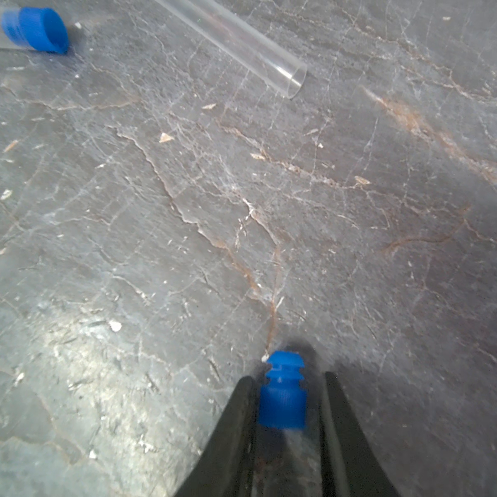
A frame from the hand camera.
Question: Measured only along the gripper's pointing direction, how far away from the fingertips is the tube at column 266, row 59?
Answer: Approximately 9.7 cm.

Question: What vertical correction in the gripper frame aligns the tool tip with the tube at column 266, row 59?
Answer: You'd move 10.1 cm up.

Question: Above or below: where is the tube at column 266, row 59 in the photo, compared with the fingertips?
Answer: The tube at column 266, row 59 appears above the fingertips in the photo.

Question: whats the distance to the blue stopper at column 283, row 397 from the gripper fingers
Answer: 0.5 cm, roughly.

